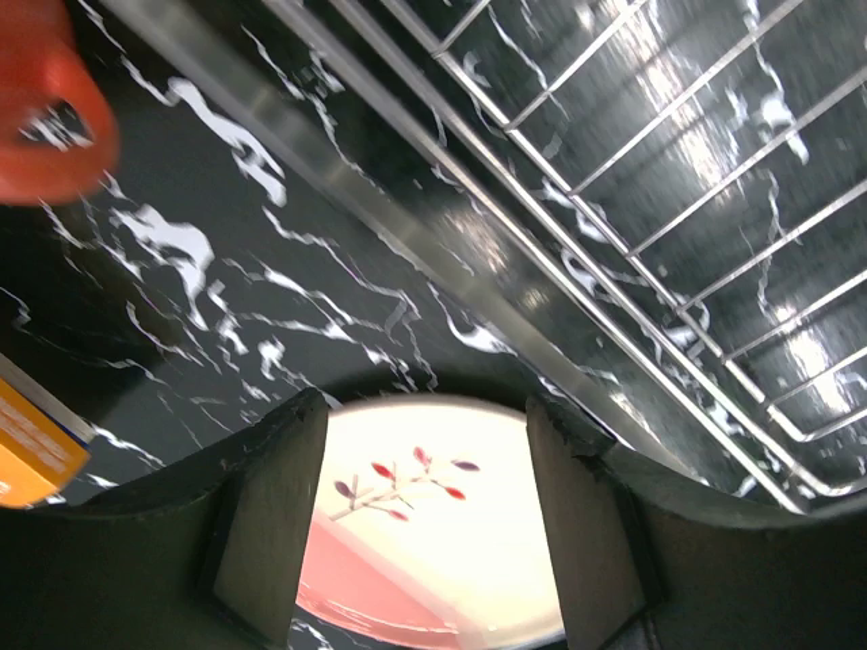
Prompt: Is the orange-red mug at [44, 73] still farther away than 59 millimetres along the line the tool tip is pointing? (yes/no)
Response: yes

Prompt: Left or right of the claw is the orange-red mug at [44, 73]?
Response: left

